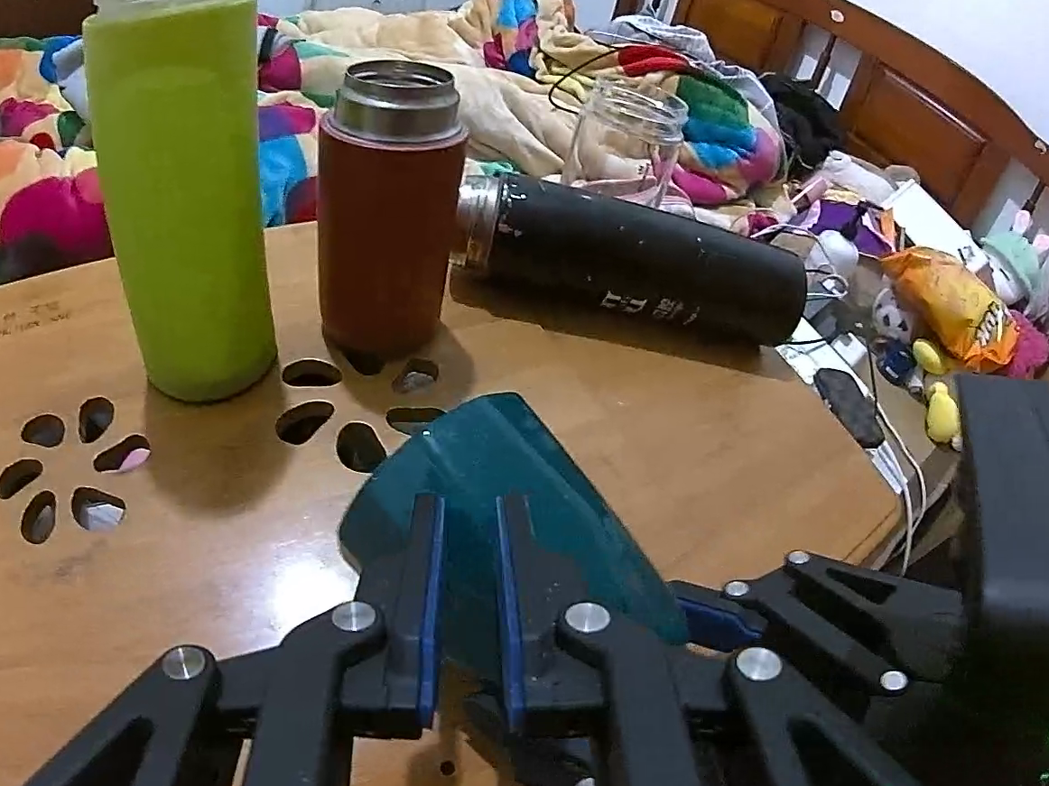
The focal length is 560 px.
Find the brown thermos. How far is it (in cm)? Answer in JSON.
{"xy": [388, 212], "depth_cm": 20.1}
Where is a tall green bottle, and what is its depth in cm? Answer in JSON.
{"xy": [181, 185], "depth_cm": 15.4}
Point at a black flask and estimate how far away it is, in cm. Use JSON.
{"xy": [635, 271], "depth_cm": 27.4}
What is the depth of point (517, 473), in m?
0.135
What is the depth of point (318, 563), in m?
0.181
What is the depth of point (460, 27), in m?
0.911
